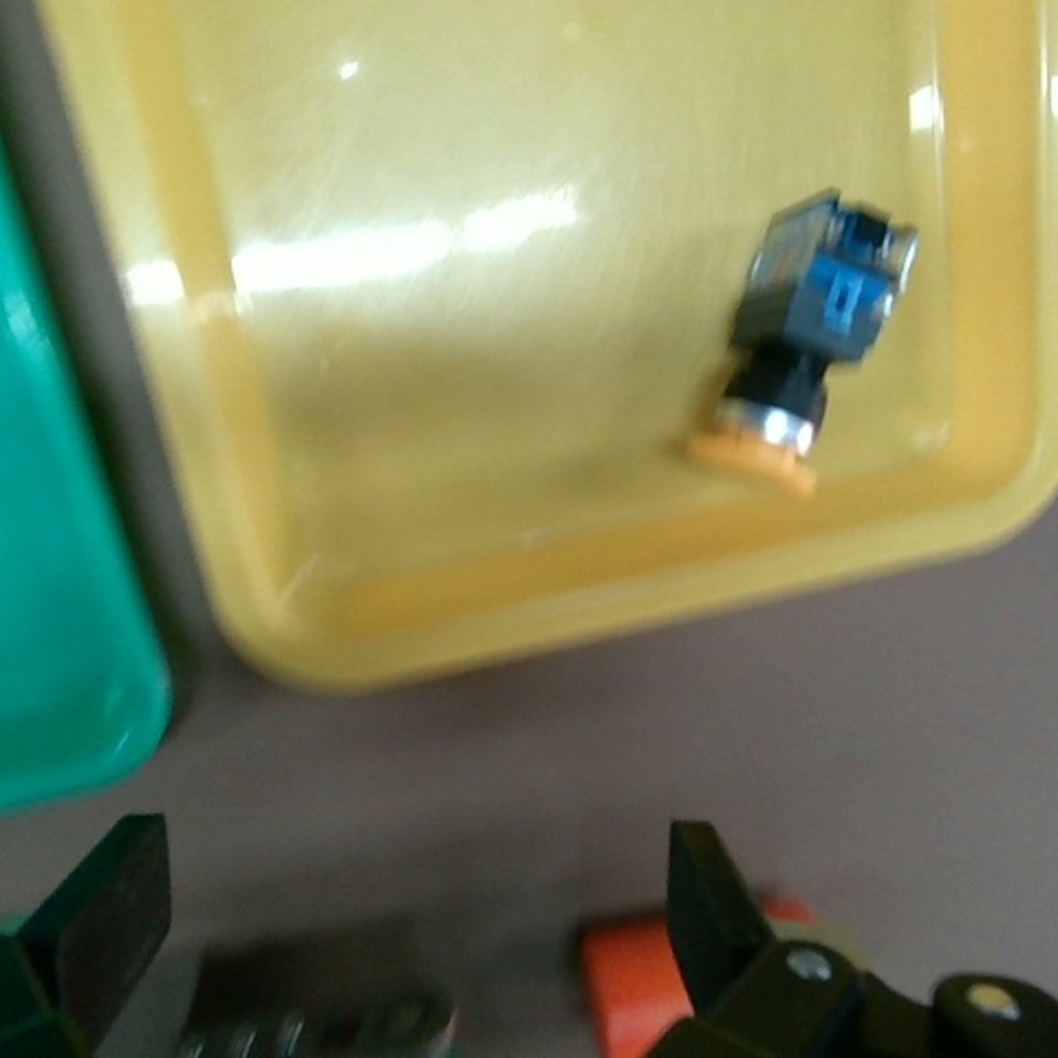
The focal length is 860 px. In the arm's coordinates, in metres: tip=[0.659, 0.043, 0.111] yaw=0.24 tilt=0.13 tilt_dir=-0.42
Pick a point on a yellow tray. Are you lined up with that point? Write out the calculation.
Yellow tray: at (501, 289)
Where the gripper would land: (410, 671)
Offset right in the image ≈ 0.031 m
Offset up in the image ≈ 0.112 m
Image right, in the arm's axes = (cos(yaw), sin(yaw)) = (cos(0.24), sin(0.24)) = (0.971, 0.238)
Image up, in the arm's axes = (-sin(yaw), cos(yaw)) = (-0.238, 0.971)
Move = offset right × image right + offset up × image up = 0.031 × (0.971, 0.238) + 0.112 × (-0.238, 0.971) = (0.003, 0.116) m
New position = tip + move = (0.659, 0.043) + (0.003, 0.116) = (0.662, 0.159) m
Length of the move = √(0.003² + 0.116²) = 0.116 m
Lined up (within 0.02 m)? 0.116 ≥ 0.02, so no
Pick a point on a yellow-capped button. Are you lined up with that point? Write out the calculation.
Yellow-capped button: at (805, 331)
Where the gripper would land: (410, 671)
Offset right in the image ≈ 0.112 m
Offset up in the image ≈ 0.098 m
Image right, in the arm's axes = (cos(yaw), sin(yaw)) = (cos(0.24), sin(0.24)) = (0.971, 0.238)
Image up, in the arm's axes = (-sin(yaw), cos(yaw)) = (-0.238, 0.971)
Move = offset right × image right + offset up × image up = 0.112 × (0.971, 0.238) + 0.098 × (-0.238, 0.971) = (0.085, 0.122) m
New position = tip + move = (0.659, 0.043) + (0.085, 0.122) = (0.744, 0.165) m
Length of the move = √(0.085² + 0.122²) = 0.149 m
Lined up (within 0.02 m)? 0.149 ≥ 0.02, so no
